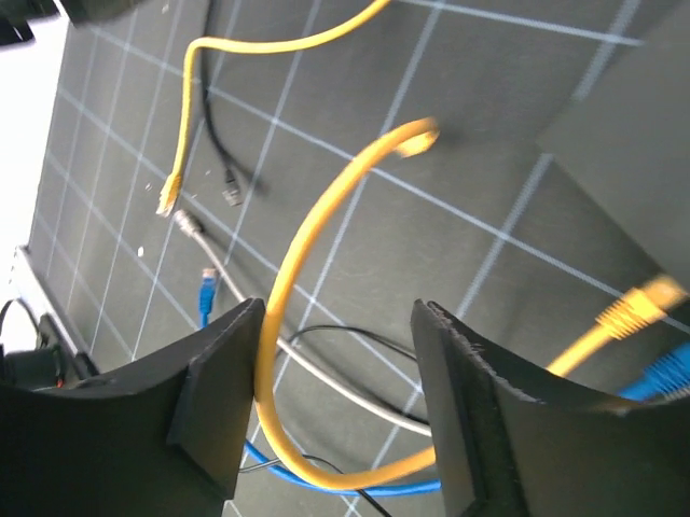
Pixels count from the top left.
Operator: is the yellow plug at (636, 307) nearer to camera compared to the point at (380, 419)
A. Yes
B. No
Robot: A. Yes
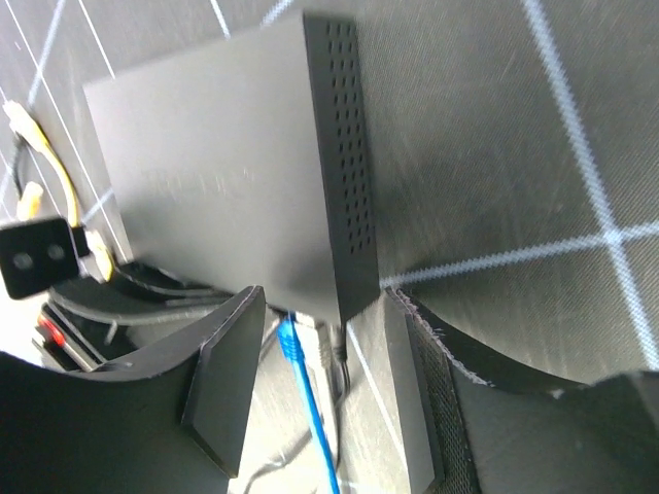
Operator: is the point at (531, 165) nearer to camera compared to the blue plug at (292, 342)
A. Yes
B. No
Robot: A. Yes
